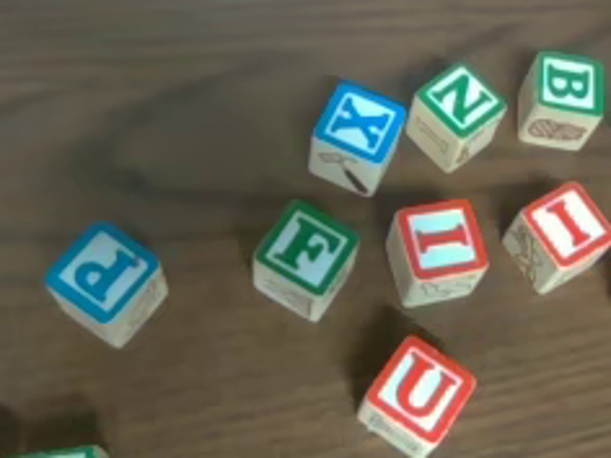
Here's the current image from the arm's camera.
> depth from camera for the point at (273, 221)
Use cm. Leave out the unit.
35.3
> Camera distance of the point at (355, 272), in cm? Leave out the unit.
34.6
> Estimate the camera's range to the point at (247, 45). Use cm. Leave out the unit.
39.0
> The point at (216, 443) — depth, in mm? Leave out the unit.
316
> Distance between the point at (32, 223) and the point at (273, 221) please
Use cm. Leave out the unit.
9.4
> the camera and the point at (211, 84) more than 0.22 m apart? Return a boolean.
true
